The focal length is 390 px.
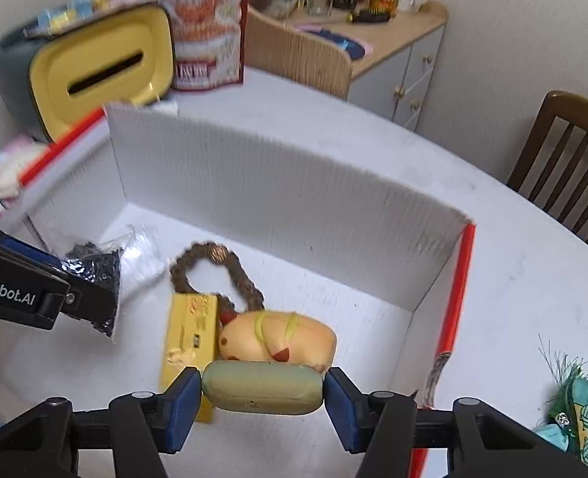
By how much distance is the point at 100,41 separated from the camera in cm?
33.0

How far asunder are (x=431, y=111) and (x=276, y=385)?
108.4 centimetres

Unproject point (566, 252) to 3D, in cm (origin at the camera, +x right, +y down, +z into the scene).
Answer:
(30.9, 0.6, 36.5)

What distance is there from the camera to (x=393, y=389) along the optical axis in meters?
0.235

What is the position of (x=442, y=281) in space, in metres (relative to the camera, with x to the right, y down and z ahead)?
(0.091, 0.024, 0.228)

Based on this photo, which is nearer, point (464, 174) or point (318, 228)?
point (318, 228)

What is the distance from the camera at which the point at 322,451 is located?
219mm

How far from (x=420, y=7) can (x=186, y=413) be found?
1027mm

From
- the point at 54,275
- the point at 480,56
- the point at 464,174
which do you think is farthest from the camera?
the point at 480,56

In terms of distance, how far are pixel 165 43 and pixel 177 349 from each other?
1.160ft

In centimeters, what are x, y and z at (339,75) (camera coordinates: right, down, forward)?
(6.3, -21.9, 49.0)

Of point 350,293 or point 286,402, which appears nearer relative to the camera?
point 286,402

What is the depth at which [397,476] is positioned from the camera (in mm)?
58

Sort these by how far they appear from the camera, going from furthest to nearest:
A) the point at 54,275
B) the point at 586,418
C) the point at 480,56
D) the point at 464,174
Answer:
the point at 480,56, the point at 464,174, the point at 586,418, the point at 54,275

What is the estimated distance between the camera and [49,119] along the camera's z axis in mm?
326

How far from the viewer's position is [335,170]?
9.28 inches

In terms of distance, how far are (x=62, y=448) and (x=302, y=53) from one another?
1.740 ft

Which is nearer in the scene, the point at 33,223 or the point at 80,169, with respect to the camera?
the point at 33,223

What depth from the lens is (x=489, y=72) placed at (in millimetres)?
865

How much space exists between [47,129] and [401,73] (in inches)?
24.43

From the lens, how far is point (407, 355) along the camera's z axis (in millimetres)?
244

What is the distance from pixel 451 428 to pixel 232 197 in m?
0.234

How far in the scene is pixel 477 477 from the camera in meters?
0.053
